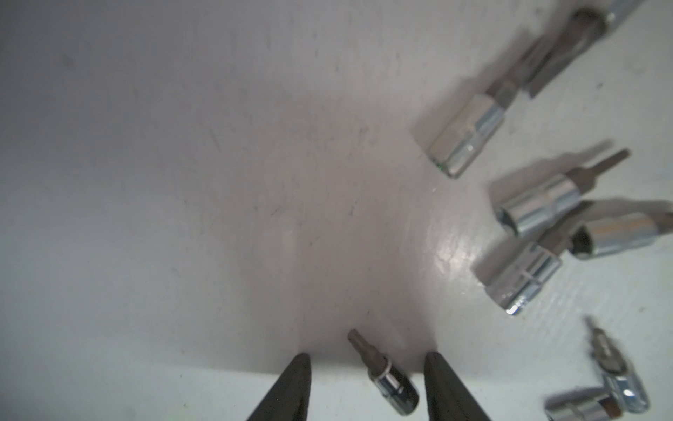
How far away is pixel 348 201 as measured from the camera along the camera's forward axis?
72mm

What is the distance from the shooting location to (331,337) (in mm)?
90

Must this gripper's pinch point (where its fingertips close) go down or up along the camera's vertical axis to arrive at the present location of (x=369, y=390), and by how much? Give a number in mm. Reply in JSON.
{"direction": "down", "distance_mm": 19}

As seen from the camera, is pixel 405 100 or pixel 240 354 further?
pixel 240 354

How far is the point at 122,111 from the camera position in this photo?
0.065 m

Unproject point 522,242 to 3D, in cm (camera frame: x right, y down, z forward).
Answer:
(5.6, 0.7, 7.4)

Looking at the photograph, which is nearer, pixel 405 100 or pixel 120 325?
pixel 405 100

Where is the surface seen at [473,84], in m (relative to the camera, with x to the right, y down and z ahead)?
(0.032, -0.032, 0.060)

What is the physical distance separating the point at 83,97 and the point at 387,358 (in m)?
0.123

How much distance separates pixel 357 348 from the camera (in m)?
0.091

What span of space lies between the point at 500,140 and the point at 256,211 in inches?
2.88

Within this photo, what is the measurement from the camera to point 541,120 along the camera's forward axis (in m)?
0.062

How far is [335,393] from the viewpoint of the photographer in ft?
0.335

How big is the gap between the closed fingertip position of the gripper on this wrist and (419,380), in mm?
33

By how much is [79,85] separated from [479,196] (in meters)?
0.114

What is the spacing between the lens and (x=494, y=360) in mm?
93

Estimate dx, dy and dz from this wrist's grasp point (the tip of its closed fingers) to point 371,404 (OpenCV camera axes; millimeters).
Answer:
(11, 27, 8)

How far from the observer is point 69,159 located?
70 millimetres

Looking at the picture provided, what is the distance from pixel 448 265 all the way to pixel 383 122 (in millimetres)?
48

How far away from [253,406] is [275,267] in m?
0.072

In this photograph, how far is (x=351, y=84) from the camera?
6.1cm

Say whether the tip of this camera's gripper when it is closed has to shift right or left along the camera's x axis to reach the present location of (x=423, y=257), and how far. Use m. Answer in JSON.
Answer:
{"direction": "right", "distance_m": 0.025}

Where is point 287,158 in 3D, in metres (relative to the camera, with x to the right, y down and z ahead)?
(-0.017, -0.016, 0.068)
